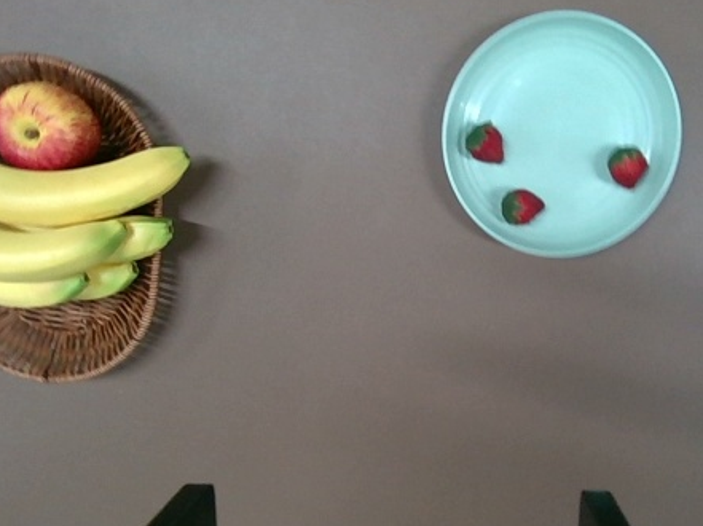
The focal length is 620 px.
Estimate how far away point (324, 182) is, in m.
0.55
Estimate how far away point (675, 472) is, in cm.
60.6
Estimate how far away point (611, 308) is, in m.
0.57
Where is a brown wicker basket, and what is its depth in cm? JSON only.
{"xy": [66, 353], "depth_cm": 56.2}
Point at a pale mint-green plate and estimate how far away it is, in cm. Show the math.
Location: (568, 70)
Endpoints: (561, 10), (561, 257)
Size in pixels = 257 - 10 = 247 px
Physical size ≈ 20.1 cm
Depth = focal length · physical size / size in pixels = 620 · 20.1 / 247 = 50.5 cm
